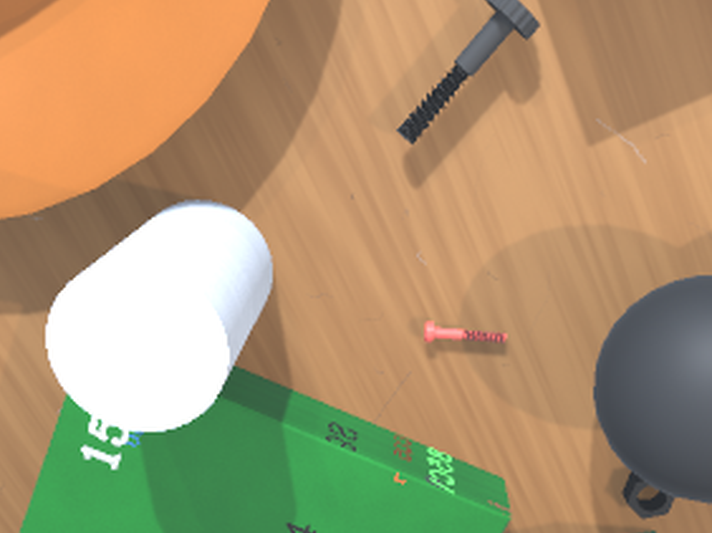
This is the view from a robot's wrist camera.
**does the cylinder at (160, 317) sit further than 3.7 inches away from the lens**
yep

**From this vantage point, how far off is the bolt at (460, 334)? Use inches.**
9.3

**The nut at (645, 506) — depth? Use inches.**
9.7

**Point (665, 1) — depth? Use inches.**
8.5

**nearer the camera? point (289, 402) or point (629, 430)**
point (629, 430)

